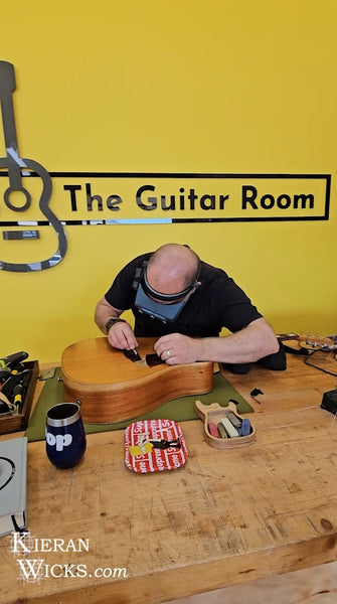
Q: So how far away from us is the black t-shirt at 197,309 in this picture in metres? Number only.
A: 1.4
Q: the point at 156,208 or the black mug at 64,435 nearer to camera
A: black mug at 64,435
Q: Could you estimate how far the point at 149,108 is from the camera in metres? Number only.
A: 1.7
